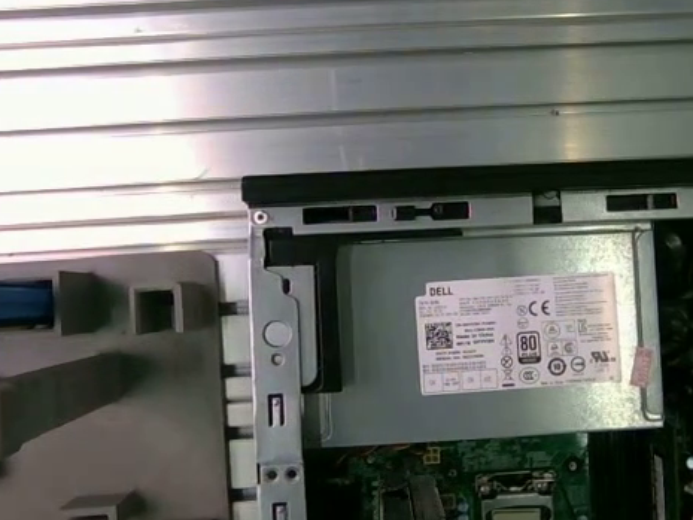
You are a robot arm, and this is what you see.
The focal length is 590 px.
The spot at column 88, row 243 lies at roughly 38.9 centimeters from the camera.
In terms of distance to the camera, between the spot at column 474, row 197 and the spot at column 124, row 2 the larger belongs to the spot at column 124, row 2.
Of the spot at column 502, row 508 and the spot at column 479, row 277, the one in front from the camera's view is the spot at column 479, row 277.
In camera coordinates, the spot at column 12, row 237 has a depth of 39.0 centimeters.
From the viewpoint of this photo, the spot at column 361, row 362 is 22.1 centimeters away.
